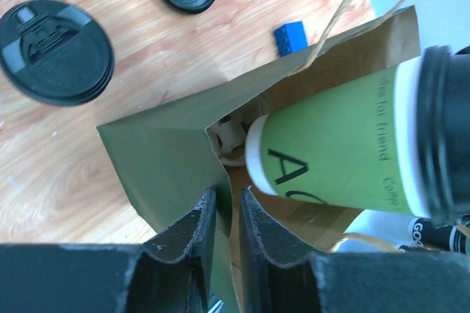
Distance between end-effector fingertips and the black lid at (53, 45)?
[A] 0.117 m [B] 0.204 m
[B]
